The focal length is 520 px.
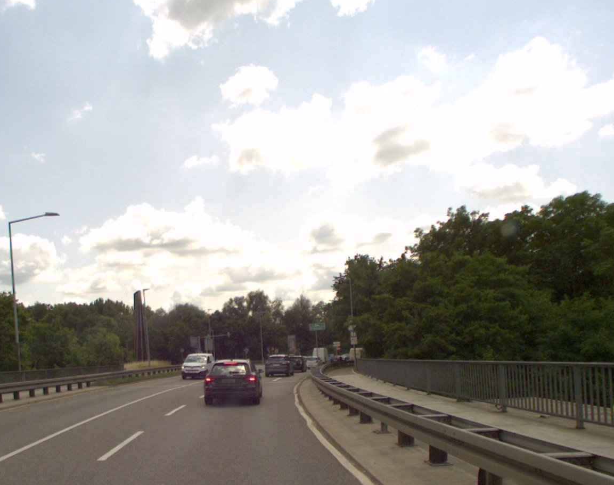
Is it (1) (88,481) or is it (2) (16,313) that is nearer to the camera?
(1) (88,481)

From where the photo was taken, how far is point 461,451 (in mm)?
5031

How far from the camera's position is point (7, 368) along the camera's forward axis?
24154 millimetres

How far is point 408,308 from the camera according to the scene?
144ft

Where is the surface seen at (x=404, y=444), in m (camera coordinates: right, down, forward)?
(1.43, 2.94, 7.66)

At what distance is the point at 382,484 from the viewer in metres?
5.74

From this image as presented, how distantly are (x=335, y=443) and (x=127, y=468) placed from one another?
366cm

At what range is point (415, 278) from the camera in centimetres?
4711

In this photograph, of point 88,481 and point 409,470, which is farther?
point 409,470

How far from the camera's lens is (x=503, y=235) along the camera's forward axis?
63558 millimetres

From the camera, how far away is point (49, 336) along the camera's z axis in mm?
36056

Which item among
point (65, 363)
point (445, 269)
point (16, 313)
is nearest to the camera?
point (16, 313)

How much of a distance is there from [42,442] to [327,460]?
522cm

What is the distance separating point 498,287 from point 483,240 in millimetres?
11866

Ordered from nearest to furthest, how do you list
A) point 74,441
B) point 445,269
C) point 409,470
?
point 409,470
point 74,441
point 445,269

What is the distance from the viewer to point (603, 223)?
55.6 m

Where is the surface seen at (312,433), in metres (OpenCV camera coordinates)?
(0.11, 3.63, 9.79)

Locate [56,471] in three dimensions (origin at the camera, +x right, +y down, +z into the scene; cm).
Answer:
(-336, 299, 605)

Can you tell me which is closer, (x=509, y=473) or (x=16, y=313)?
(x=509, y=473)

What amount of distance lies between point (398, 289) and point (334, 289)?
20791mm

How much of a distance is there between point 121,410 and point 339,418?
266 inches

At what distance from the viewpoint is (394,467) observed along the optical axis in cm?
635

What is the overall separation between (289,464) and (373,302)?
43.3 metres
